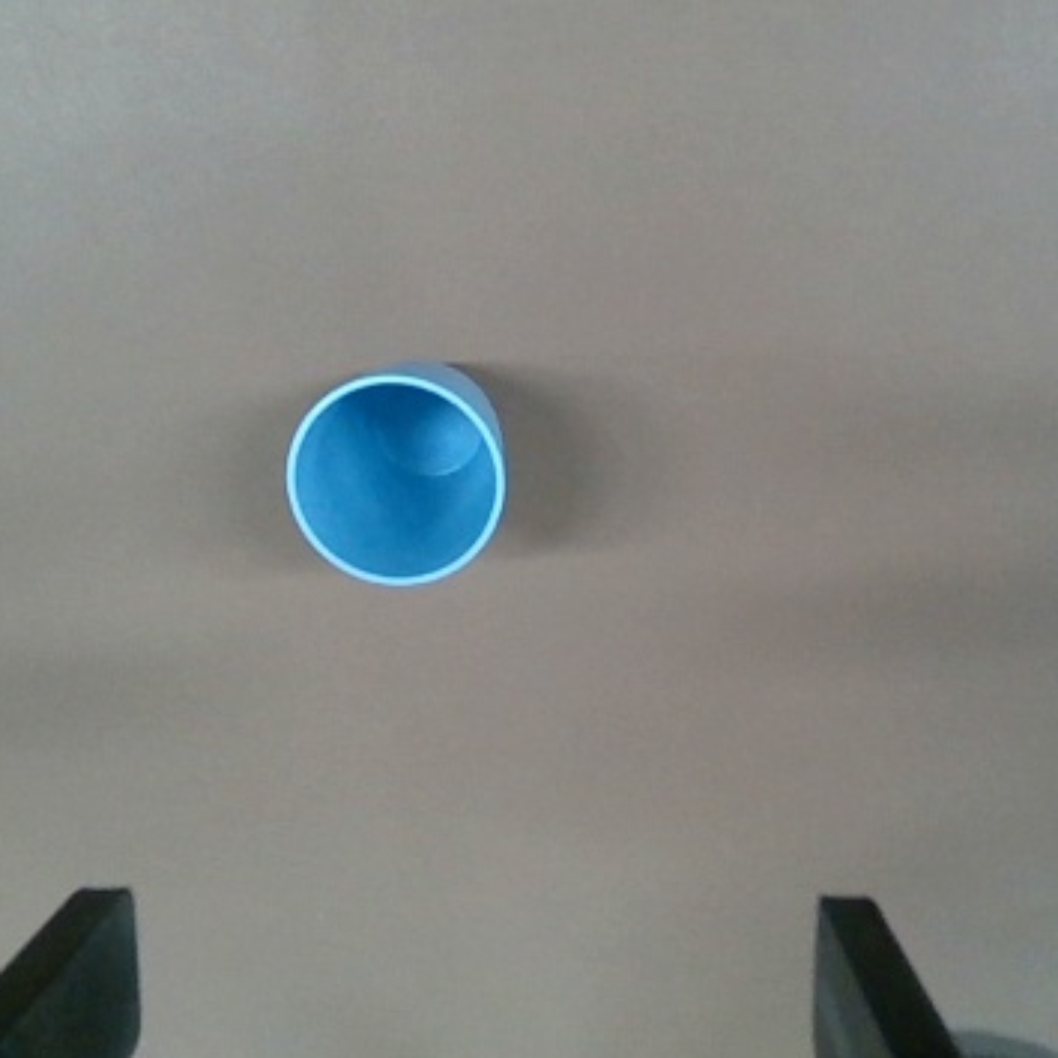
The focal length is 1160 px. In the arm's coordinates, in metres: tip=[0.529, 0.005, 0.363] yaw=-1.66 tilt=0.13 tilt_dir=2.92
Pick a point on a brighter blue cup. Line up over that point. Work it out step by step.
Brighter blue cup: at (393, 470)
Going straight down, the gripper lands at: (545, 438)
Gap right in the image ≈ -0.068 m
Gap up in the image ≈ -0.014 m
Image right, in the arm's axes = (cos(yaw), sin(yaw)) = (cos(-1.66), sin(-1.66)) = (-0.089, -0.996)
Image up, in the arm's axes = (-sin(yaw), cos(yaw)) = (0.996, -0.089)
Move = gap right × image right + gap up × image up = -0.068 × (-0.089, -0.996) + (-0.014) × (0.996, -0.089) = (-0.008, 0.069) m
Target = tip + move = (0.529, 0.005) + (-0.008, 0.069) = (0.521, 0.074) m
Distance to move = √((-0.008)² + 0.069²) = 0.069 m
Lined up already (within 0.02 m)? 0.069 ≥ 0.02, so no
